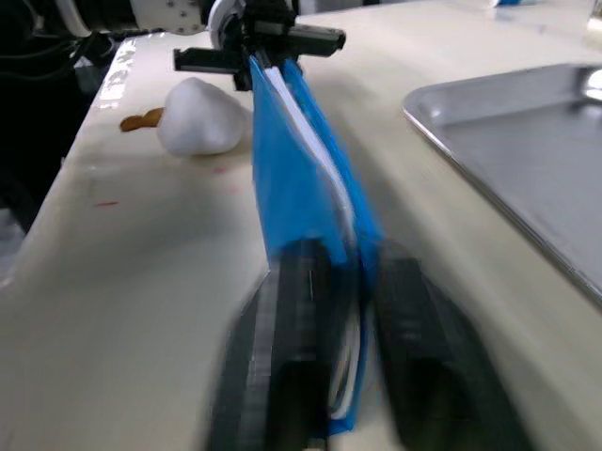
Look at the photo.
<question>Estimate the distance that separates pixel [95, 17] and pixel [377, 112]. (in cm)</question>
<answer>24.4 cm</answer>
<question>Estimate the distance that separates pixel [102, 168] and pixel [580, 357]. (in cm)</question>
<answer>33.4 cm</answer>
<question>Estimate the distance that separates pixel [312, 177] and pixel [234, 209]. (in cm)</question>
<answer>13.7 cm</answer>
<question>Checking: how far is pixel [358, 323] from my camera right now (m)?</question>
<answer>0.086 m</answer>
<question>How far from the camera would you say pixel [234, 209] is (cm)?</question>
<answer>24.2 cm</answer>
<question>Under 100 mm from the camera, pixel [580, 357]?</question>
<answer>No</answer>
